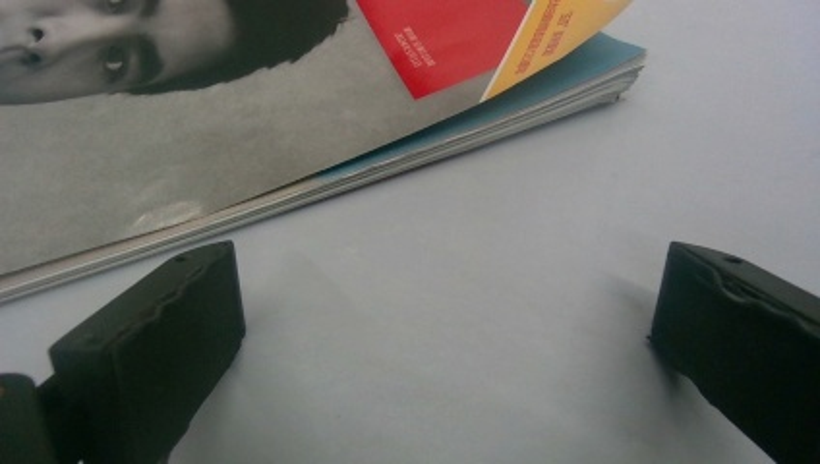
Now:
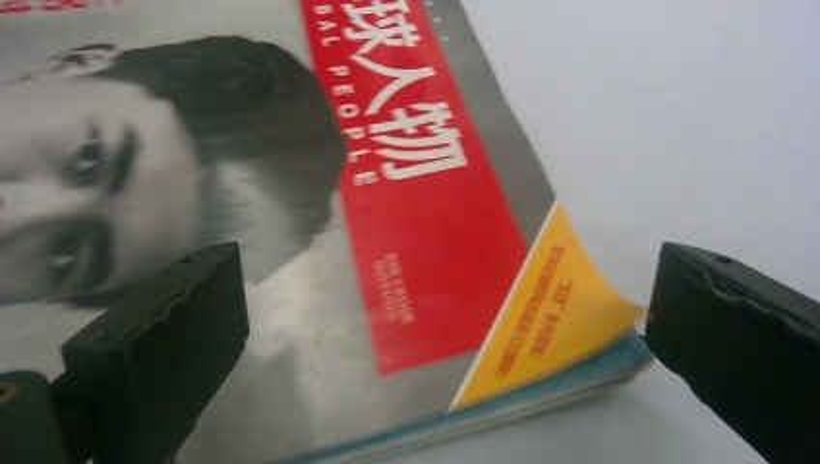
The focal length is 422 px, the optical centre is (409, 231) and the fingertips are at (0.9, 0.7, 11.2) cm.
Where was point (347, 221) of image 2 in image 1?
[363, 12]
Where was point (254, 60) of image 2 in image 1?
out of view
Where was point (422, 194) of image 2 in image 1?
out of view
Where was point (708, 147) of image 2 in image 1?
out of view
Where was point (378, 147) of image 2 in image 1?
out of view
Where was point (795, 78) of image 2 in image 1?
out of view
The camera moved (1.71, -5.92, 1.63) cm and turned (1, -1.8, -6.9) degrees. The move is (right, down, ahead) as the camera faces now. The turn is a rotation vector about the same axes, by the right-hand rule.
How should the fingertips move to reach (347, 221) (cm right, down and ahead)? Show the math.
Match in image 1: (363, 12)
Lens distortion: small
Without the rotation = (363, 12) rotated by (-1, 1.8, 6.9) degrees = (403, 19)
Shift in y = 19 - 221 = -202 px
Pixels from centre = 19 - 231 = -212 px
Depth = (focal length * move down - pixels from centre * move ahead) / shift = (422 * (-5.92) - (-212) * 1.63) / (-202) = (-2498.24 - (-345.56)) / (-202) = -2152.68 / (-202) = 10.7 cm
Right of the camera = (x - centre x) * depth / focal length = (347 - 409) * 10.7 / 422 = -1.6 cm
Down from the camera = (y - centre y) * depth / focal length = (221 - 231) * 10.7 / 422 = -0.3 cm
From the fingertips = (right, down, depth) - fingertips = (-1.6, -0.3, 10.7) - (0.9, 0.7, 11.2) = (-2.5, -1.0, -0.5) cm
Would the fingertips close on that exact spot? maybe
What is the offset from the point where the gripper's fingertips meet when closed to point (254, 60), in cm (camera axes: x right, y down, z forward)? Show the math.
Match in image 1: out of view, so can't triangulate
Estimated depth ≈ 15.0 cm
Right of the camera = (x - centre x) * depth / focal length = (254 - 409) * 15.0 / 422 = -5.5 cm
Down from the camera = (y - centre y) * depth / focal length = (60 - 231) * 15.0 / 422 = -6.1 cm
From the fingertips = (right, down, depth) - fingertips = (-5.5, -6.1, 15.0) - (0.9, 0.7, 11.2) = (-6.4, -6.8, 3.8) cm
Would the fingertips close on that exact spot? no
